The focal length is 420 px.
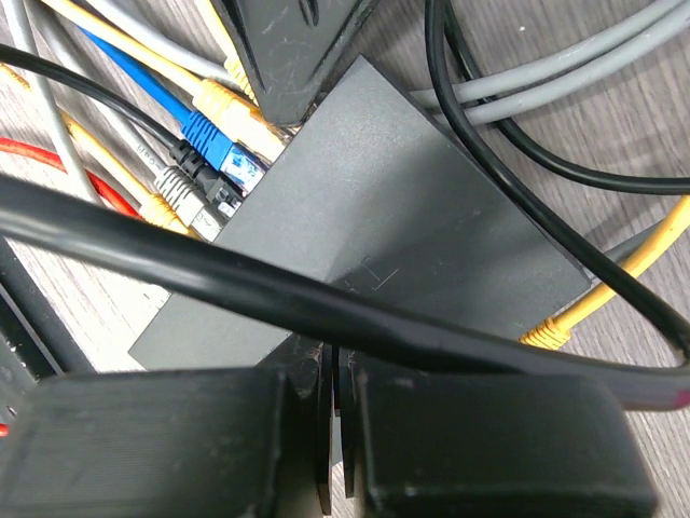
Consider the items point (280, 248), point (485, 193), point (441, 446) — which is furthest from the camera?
point (280, 248)

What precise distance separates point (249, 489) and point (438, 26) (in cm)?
14.5

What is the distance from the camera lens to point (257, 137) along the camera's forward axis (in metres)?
0.149

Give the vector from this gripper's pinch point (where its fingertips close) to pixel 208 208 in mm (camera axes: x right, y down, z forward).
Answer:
(-50, -37, 12)

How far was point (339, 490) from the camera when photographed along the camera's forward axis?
0.720ft

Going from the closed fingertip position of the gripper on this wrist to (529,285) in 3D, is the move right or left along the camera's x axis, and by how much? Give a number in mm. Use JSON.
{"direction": "right", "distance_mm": 62}

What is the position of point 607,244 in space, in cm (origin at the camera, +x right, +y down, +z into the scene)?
(9.7, -0.5, 15.6)

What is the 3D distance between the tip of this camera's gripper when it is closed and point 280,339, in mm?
30

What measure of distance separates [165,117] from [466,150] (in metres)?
0.124

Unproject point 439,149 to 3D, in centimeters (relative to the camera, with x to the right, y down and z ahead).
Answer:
(2.8, -3.3, 12.8)

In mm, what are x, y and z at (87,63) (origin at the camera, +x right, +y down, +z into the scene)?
(-109, -82, 175)

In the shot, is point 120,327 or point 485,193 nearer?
point 485,193

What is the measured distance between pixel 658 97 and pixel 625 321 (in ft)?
0.268

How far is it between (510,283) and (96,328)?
0.203 m

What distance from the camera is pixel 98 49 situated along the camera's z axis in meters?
0.172

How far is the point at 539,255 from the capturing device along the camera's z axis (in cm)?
13.2

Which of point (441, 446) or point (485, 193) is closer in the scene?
point (441, 446)

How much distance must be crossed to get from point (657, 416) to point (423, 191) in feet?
0.348

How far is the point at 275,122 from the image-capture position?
14.2 centimetres

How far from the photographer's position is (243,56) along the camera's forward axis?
0.401 feet

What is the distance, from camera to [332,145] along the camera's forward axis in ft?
0.443

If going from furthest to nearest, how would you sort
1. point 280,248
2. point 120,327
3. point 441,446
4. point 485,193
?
point 120,327
point 280,248
point 485,193
point 441,446

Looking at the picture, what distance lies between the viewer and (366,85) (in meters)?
0.126

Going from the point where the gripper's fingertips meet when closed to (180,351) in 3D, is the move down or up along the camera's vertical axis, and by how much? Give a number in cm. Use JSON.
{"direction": "down", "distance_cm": 2.1}

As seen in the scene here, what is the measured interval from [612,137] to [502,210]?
54mm

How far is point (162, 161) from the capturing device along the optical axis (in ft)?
0.567
